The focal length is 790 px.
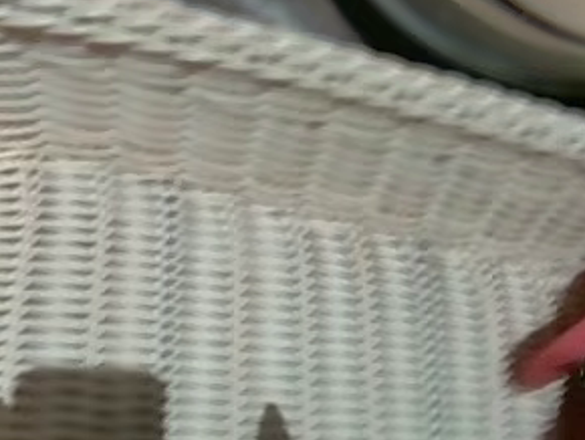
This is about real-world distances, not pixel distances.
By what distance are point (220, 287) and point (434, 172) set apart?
83 millimetres

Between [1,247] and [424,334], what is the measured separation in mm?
157

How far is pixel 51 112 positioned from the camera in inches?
9.61

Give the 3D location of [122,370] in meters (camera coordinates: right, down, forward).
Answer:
(-0.056, 0.049, 0.252)

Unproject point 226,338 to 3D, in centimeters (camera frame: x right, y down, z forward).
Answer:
(-2.3, 4.1, 27.1)

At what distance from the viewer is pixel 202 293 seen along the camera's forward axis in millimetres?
272

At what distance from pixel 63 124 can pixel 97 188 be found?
0.03 m

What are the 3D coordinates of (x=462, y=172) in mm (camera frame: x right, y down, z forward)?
(57, -16, 286)

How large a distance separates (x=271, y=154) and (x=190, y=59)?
4.9 cm

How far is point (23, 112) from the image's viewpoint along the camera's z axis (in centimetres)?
24.1

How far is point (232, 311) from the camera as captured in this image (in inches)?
10.83

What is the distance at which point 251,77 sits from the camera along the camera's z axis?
0.812ft

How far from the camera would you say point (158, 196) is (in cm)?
27.2

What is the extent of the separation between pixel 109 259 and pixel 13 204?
0.04m

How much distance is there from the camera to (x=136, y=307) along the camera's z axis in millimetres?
260

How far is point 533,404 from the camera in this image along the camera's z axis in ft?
1.03

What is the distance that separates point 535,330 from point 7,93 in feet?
0.71

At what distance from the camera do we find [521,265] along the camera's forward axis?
322mm
